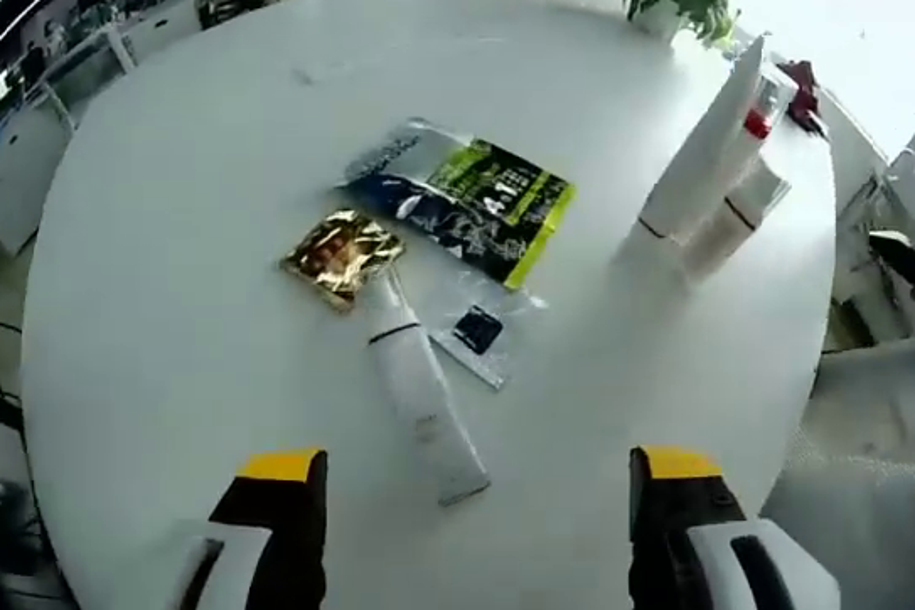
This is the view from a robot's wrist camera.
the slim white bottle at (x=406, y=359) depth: 0.16m.
